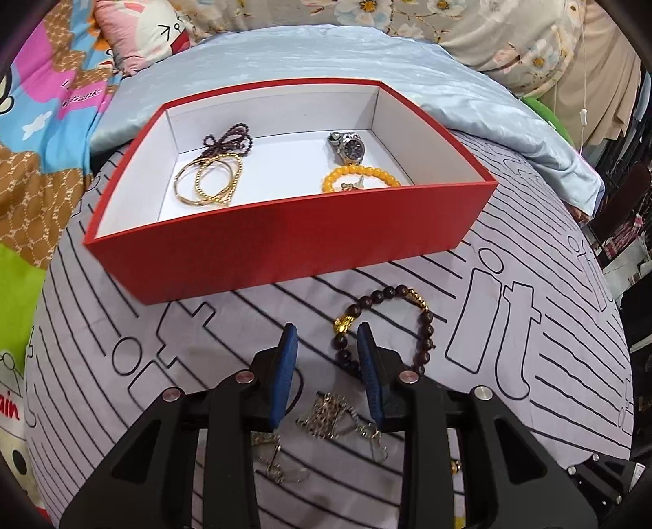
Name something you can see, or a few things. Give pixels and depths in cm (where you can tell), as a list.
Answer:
- watch [349,142]: 20.1 cm
- orange bracelet [359,179]
- light blue sheet [326,53]: 40.1 cm
- dark brown bead bracelet [424,325]
- red box [285,243]: 11.7 cm

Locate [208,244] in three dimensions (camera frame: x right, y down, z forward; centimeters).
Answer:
(-5.2, -0.9, 10.2)

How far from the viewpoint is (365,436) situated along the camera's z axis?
10.5 centimetres

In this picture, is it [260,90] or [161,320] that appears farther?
[260,90]

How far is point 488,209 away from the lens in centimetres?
20.2

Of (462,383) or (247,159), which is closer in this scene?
(462,383)

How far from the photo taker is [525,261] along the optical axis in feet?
0.564

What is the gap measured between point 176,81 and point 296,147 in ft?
0.979

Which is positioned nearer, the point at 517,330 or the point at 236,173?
the point at 517,330

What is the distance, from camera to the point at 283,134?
9.52 inches

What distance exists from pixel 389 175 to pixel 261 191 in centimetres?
10.9

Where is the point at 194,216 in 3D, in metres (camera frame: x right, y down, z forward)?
(-0.051, -0.019, 0.087)

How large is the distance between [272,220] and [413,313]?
9.8 centimetres

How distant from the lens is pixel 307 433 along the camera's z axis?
0.104 metres

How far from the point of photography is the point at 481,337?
0.443ft

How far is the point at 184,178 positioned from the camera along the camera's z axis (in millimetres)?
196

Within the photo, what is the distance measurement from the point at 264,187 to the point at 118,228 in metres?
0.117

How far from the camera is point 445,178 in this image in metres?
0.166
